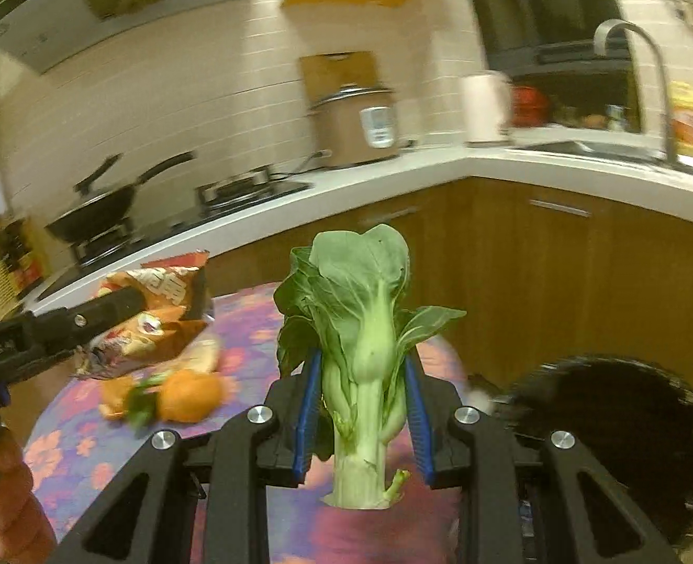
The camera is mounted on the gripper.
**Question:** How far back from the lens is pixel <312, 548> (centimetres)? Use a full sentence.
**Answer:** From where the picture was taken, pixel <312, 548> is about 14.9 cm away.

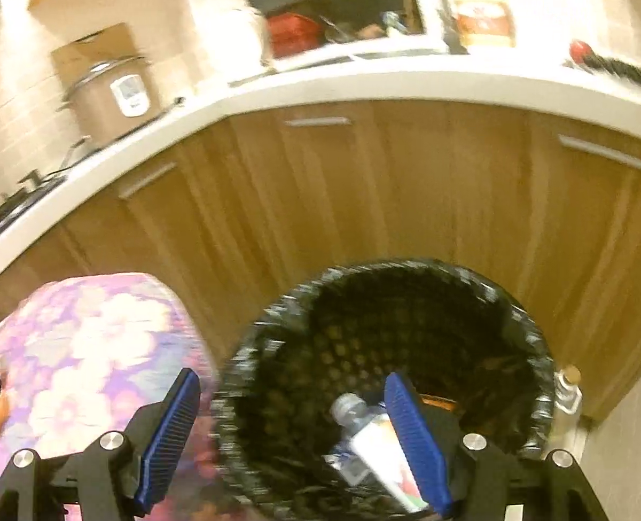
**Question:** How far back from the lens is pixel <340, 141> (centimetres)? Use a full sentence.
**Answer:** From where the picture was taken, pixel <340, 141> is about 59.6 cm away.

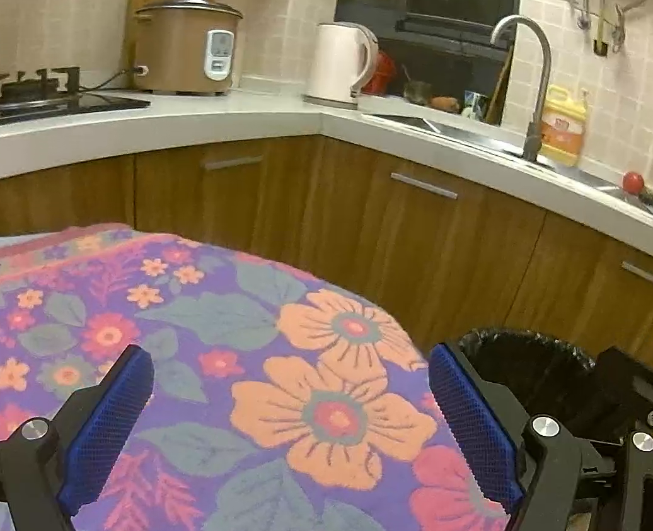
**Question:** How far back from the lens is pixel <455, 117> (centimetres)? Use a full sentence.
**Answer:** From where the picture was taken, pixel <455, 117> is about 117.0 cm away.

